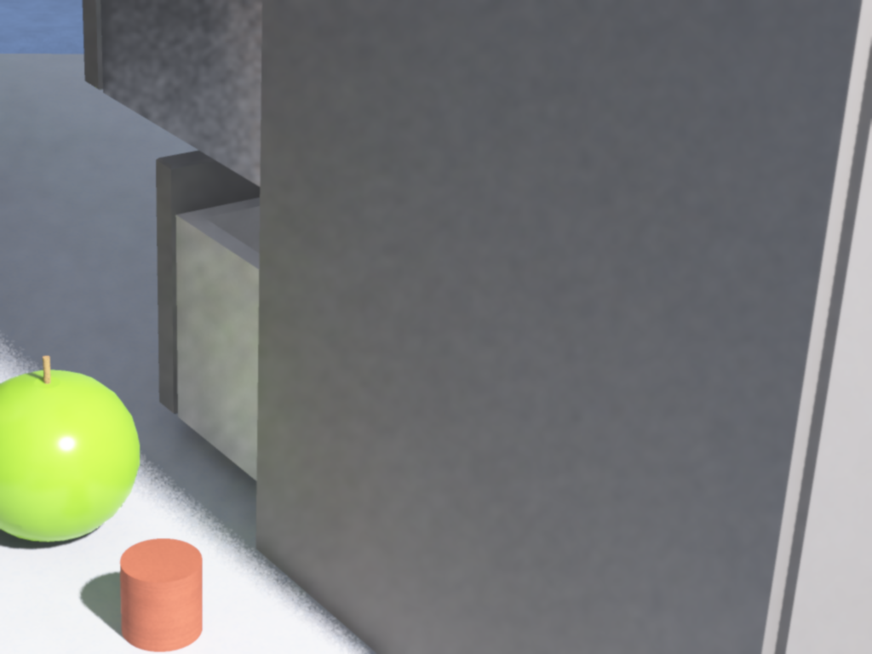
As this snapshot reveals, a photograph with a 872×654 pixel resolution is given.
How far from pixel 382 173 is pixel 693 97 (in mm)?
140

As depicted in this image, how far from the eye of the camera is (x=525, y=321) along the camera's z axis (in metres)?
0.514

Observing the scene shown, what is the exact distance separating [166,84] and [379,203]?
16.5cm

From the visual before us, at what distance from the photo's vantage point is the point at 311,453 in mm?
629

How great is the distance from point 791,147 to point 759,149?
0.034ft

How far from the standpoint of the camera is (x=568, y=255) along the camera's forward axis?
492mm

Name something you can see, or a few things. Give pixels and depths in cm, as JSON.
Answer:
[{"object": "cylinder", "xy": [161, 594], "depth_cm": 60.7}]

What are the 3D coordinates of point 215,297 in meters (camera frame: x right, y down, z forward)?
(-0.084, -0.011, 0.697)

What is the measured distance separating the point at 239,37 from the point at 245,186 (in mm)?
95

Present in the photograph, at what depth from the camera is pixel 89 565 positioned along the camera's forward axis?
0.663 m

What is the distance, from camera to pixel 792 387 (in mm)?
435

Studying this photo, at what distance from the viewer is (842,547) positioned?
1.517 ft

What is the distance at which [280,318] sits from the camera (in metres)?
0.626

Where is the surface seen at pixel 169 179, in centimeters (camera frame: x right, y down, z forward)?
(-10.2, -5.7, 70.2)

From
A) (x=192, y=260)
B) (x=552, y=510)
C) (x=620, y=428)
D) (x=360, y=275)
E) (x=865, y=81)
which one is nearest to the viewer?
(x=865, y=81)

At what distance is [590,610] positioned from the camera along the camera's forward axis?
0.519 m

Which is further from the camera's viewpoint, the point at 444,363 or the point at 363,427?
the point at 363,427

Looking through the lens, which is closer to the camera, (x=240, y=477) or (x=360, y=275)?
(x=360, y=275)
